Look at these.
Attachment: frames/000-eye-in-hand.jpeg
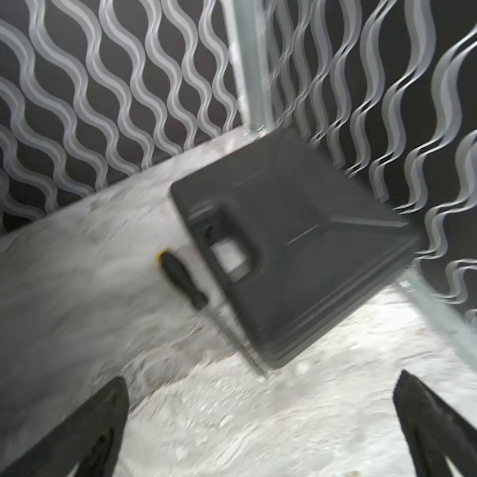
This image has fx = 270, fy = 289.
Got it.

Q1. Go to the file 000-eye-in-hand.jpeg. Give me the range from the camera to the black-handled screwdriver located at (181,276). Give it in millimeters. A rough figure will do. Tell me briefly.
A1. Depth: 315 millimetres.

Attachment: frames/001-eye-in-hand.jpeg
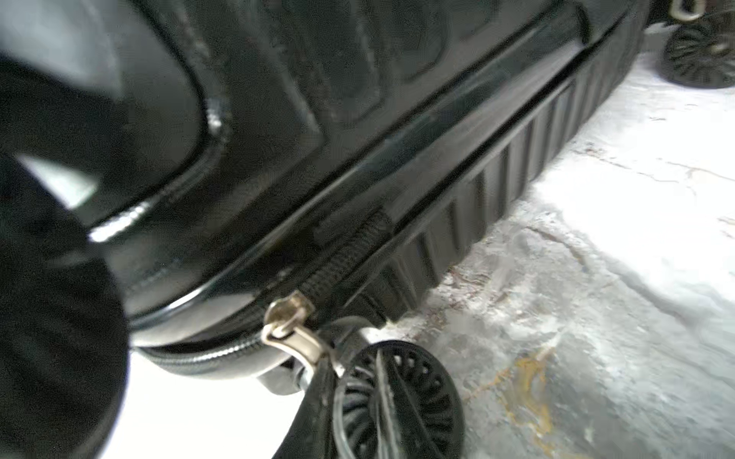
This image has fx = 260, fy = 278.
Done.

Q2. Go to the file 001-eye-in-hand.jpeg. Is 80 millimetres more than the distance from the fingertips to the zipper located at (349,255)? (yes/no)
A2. yes

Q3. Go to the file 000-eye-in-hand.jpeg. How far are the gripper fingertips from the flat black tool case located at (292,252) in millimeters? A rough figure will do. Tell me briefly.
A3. About 178 millimetres straight-line.

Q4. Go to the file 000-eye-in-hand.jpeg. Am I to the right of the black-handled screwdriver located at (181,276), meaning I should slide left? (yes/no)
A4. yes

